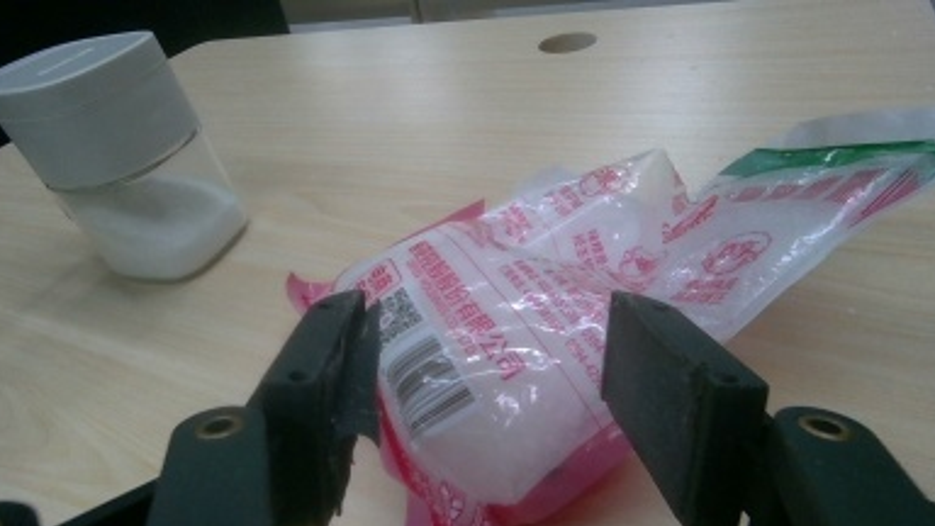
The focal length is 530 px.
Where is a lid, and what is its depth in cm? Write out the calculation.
Position in the image: (88, 105)
Edge pixels: (17, 145), (170, 69)
Size in pixels = √((170 - 17)² + (145 - 69)²) = 171 px
Actual size ≈ 8.0 cm
Depth = focal length · actual size / size in pixels = 530 · 8.0 / 171 = 24.8 cm
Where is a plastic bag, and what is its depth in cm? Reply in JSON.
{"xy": [490, 286], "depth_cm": 16.7}
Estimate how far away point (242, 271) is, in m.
0.30
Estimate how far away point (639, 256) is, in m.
0.20
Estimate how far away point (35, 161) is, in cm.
26.0
